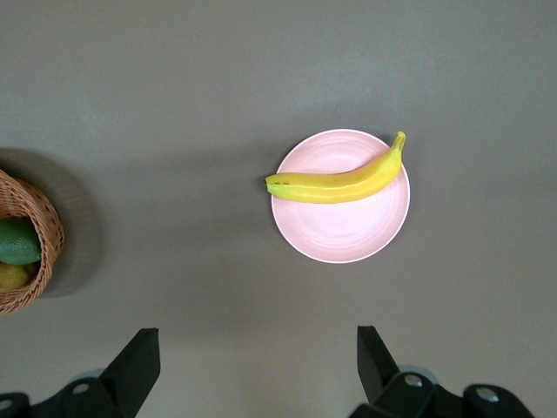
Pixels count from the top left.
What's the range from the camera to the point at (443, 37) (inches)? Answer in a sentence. The depth of the point at (443, 37) is 17.5 inches.
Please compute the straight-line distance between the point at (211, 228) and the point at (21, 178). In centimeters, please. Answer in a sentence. distance from the point at (211, 228) to the point at (21, 178) is roughly 30.7 centimeters
